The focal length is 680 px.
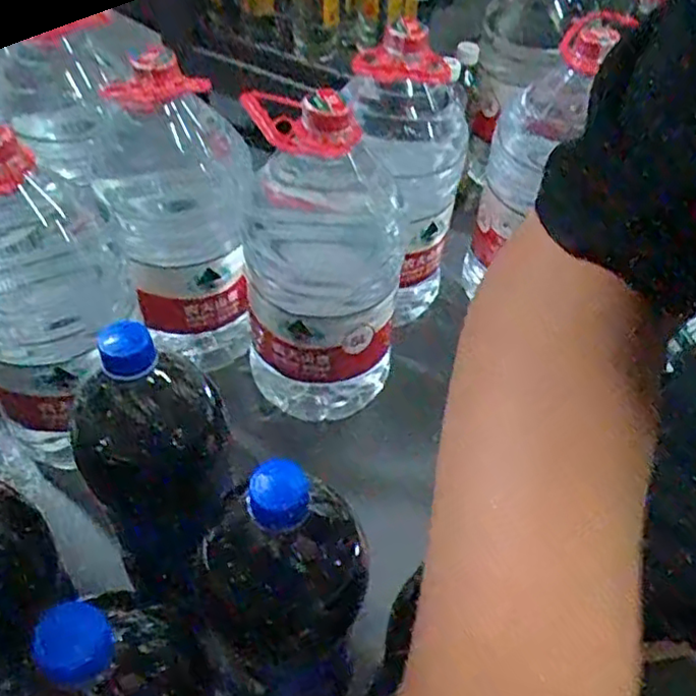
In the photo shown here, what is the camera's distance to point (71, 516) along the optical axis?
73.1 centimetres

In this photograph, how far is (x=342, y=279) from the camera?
68.5cm

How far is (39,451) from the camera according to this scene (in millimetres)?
708

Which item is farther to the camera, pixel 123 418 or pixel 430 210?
pixel 430 210

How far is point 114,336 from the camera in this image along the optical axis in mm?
403

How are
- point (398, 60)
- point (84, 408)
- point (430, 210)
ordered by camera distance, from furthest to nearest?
point (430, 210)
point (398, 60)
point (84, 408)

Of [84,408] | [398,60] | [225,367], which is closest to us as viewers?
[84,408]

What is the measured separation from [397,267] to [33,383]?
34.3 cm

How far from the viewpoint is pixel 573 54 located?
0.663 m

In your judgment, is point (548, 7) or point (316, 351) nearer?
point (316, 351)

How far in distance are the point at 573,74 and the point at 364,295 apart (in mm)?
296

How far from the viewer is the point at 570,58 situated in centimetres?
66.6

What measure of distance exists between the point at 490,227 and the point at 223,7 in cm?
47.1

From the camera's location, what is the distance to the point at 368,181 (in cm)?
65.6

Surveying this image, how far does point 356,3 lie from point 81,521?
2.480 feet

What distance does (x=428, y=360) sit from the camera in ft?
2.901

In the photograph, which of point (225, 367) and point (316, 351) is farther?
point (225, 367)

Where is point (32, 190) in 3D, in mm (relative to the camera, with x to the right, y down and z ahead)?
(-253, -126, 546)

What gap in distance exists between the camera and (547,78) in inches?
27.74

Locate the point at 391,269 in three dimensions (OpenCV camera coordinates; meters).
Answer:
(0.041, -0.074, 0.642)

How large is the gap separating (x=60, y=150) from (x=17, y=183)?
189 millimetres

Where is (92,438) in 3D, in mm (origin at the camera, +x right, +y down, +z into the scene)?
(-175, 61, 465)

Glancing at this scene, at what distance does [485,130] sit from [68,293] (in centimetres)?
59.8
